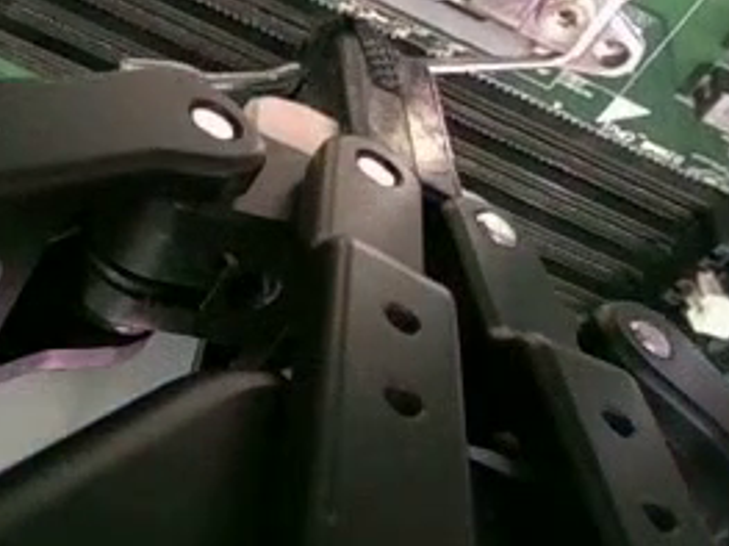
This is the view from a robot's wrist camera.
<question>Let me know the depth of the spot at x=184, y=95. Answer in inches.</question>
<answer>Depth: 4.5 inches.</answer>
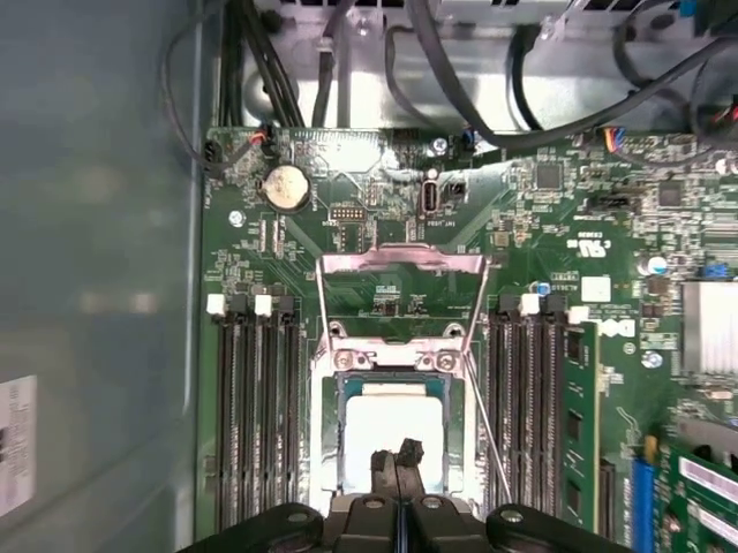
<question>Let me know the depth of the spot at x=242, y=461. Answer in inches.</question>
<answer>Depth: 8.2 inches.</answer>
